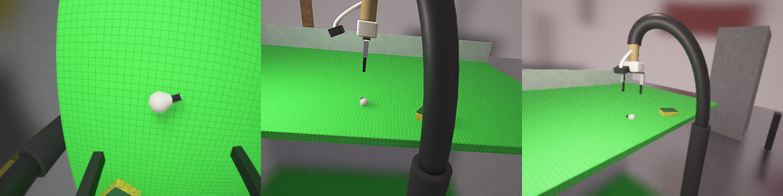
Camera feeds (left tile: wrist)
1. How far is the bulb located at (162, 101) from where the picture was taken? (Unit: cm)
21.7 cm
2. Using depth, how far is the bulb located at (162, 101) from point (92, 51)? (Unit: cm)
12.8 cm
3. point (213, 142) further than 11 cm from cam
yes
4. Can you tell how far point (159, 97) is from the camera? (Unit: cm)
21.9 cm
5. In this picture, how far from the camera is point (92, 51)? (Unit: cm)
24.4 cm
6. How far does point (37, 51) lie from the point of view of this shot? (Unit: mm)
970 mm
